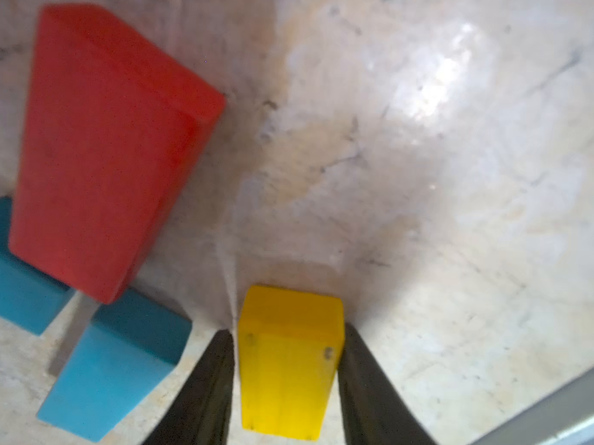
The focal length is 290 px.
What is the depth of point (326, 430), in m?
0.130
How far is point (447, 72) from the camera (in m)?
0.055
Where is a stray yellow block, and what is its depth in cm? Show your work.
Pixel: (291, 325)
Endpoints: (239, 355), (335, 371)
Size in pixels = sqrt((335 - 239)^2 + (371 - 355)^2) = 97 px
Physical size: about 2.8 cm
Depth = focal length * physical size / size in pixels = 290 * 2.8 / 97 = 8.4 cm
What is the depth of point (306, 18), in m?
0.053
